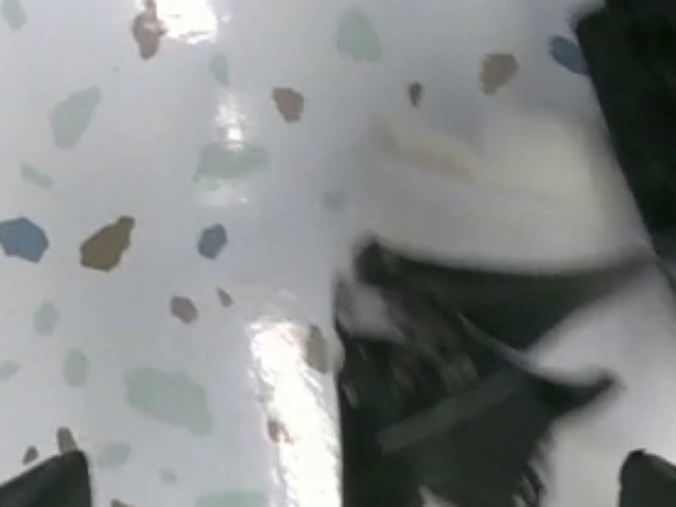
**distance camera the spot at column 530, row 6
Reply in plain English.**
Approximately 25.3cm.

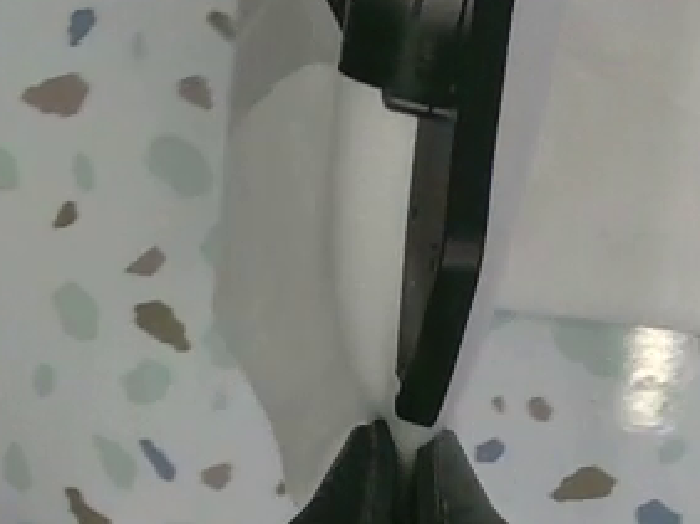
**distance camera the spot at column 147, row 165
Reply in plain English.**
Approximately 29.6cm.

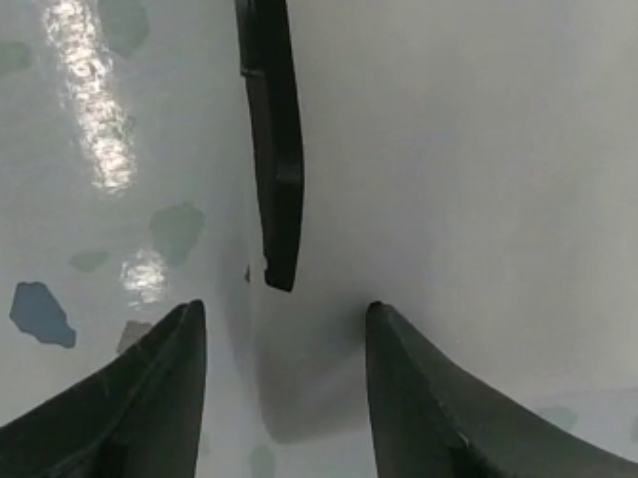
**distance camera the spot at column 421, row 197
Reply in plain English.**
Approximately 16.5cm.

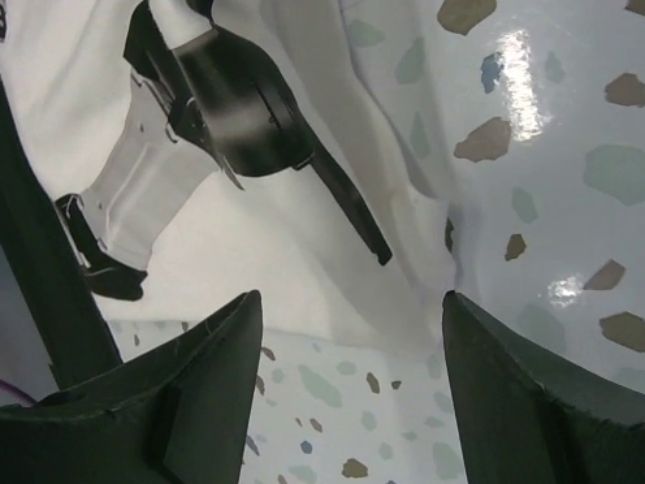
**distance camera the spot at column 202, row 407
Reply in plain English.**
Approximately 9.3cm.

